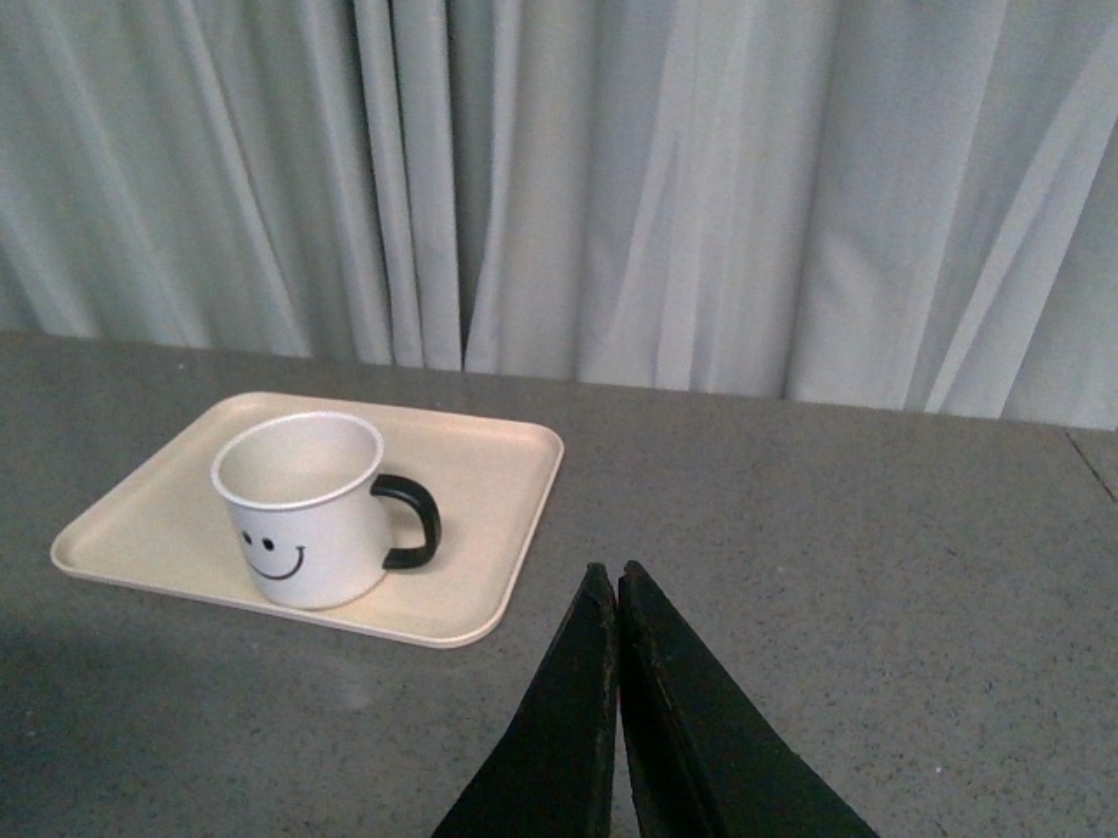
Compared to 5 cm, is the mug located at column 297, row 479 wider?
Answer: yes
